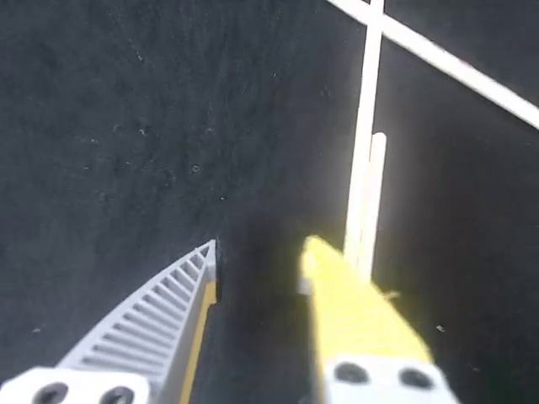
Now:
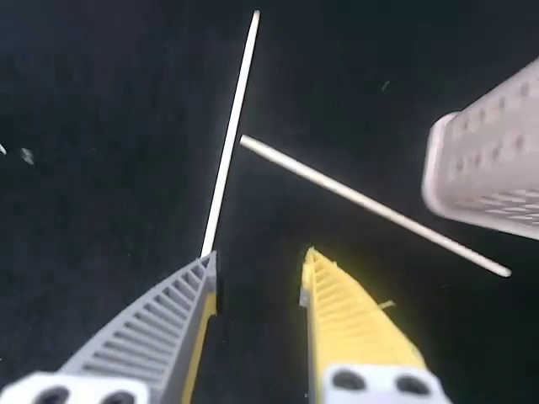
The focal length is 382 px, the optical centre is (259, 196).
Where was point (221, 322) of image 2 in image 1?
[260, 256]
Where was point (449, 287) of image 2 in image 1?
out of view
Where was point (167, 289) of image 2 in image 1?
on the gripper
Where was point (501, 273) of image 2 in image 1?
out of view
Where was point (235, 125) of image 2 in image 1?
out of view
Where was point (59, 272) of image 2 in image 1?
[25, 160]
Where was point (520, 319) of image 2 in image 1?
out of view
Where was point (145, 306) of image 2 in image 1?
on the gripper
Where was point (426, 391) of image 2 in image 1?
on the gripper
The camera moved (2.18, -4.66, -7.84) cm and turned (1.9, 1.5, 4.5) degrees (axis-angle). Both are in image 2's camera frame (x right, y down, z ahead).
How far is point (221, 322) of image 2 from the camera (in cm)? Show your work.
Match in image 1: (260, 256)
Lens distortion: small
Without the rotation = (260, 256) rotated by (-1.9, -1.5, -4.5) degrees = (255, 269)
Parallax in y = 269 − 322 = -53 px
Pixels from centre = 269 − 196 = 73 px
Depth = (focal length × move down − pixels from centre × move ahead) ÷ parallax = (382 × (-4.66) − 73 × (-7.84)) ÷ (-53) = (-1780.12 − (-572.32)) ÷ (-53) = -1207.8 ÷ (-53) = 22.8 cm
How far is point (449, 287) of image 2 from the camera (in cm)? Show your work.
Match in image 1: out of view, so can't triangulate
Estimated depth ≈ 24.2 cm
